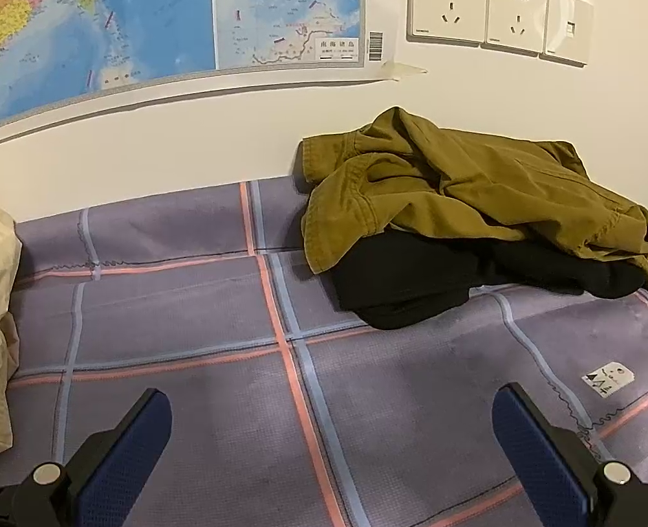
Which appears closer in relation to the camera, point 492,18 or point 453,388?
point 453,388

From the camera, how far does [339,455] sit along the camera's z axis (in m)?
0.194

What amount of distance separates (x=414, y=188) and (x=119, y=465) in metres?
0.274

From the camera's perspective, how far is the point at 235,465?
18.6 centimetres

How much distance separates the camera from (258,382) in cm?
23.2

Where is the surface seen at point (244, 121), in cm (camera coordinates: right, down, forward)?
(-7.3, -13.2, 35.5)

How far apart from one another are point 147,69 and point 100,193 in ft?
0.424

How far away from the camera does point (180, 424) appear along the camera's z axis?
0.669 feet

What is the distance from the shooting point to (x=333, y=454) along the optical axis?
0.195 m

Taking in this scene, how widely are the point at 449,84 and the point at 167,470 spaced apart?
0.410m

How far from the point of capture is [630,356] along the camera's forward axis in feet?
0.808

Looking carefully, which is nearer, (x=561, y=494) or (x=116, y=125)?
(x=561, y=494)

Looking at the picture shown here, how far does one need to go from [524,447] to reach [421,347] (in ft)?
0.567

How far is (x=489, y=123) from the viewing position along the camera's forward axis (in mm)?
410

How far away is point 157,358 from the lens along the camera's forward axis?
0.241 m

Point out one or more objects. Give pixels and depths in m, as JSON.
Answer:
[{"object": "purple checked bed cover", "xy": [226, 415], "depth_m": 0.211}]

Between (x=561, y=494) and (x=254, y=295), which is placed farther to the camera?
(x=254, y=295)

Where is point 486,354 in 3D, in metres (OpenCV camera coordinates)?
(0.109, 0.060, 0.252)
